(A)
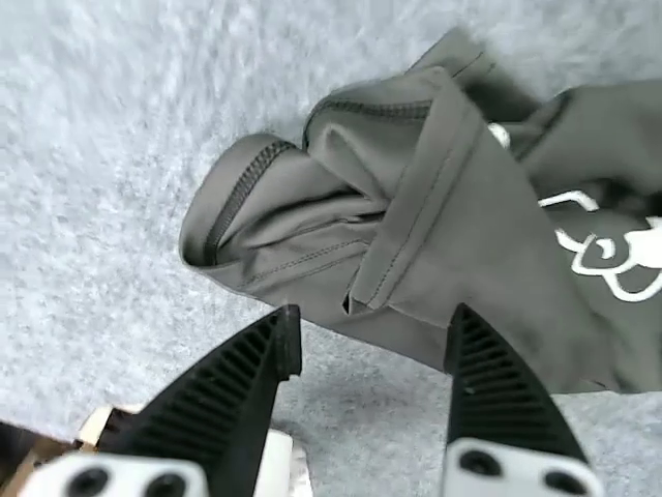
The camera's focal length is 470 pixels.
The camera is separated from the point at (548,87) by 17.7 centimeters.
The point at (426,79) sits 17.0 centimeters from the camera.
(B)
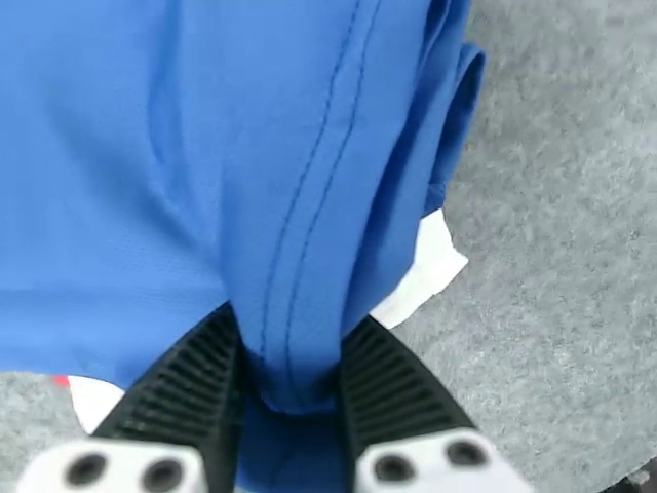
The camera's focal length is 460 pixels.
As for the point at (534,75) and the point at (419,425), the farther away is the point at (534,75).
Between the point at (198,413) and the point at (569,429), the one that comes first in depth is the point at (198,413).
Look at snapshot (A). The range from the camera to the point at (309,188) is 18.0 centimeters.
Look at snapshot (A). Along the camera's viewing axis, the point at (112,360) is 25.2 centimeters out.
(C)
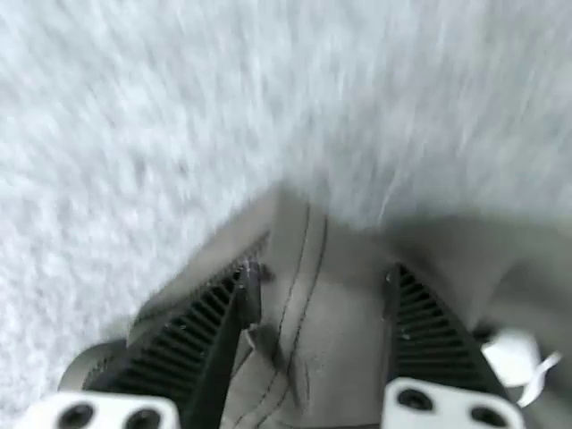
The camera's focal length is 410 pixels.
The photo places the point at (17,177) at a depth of 14.3 centimeters.
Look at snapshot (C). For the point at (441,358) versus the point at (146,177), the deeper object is the point at (146,177).
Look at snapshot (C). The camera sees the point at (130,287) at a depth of 16.3 centimeters.
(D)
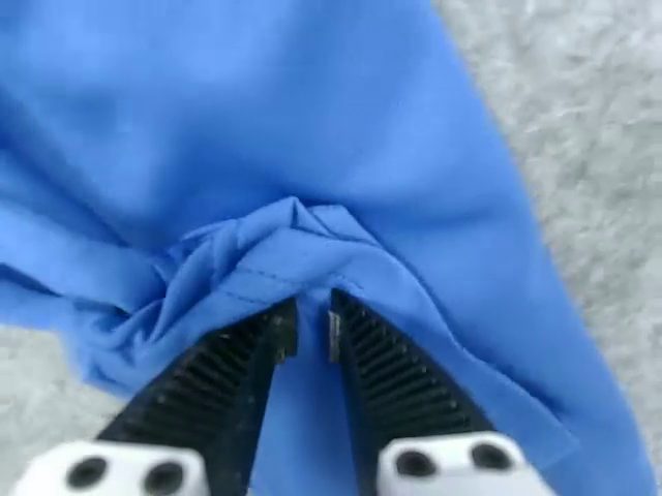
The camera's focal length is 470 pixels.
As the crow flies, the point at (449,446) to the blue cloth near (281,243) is 5.7 centimeters.
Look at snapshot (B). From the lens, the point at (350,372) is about 10.0 centimeters away.
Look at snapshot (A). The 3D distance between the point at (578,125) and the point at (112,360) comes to 24.2 centimeters.
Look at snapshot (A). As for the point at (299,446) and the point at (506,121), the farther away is the point at (299,446).
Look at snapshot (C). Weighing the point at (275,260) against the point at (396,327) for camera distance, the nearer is the point at (396,327).
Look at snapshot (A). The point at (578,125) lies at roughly 16.6 centimeters from the camera.
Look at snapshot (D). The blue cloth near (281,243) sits 11.2 centimeters from the camera.
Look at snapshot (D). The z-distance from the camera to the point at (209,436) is 8.3 centimeters.
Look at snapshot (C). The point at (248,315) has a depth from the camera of 12.2 centimeters.
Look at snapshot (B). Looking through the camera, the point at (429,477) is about 7.3 centimeters away.
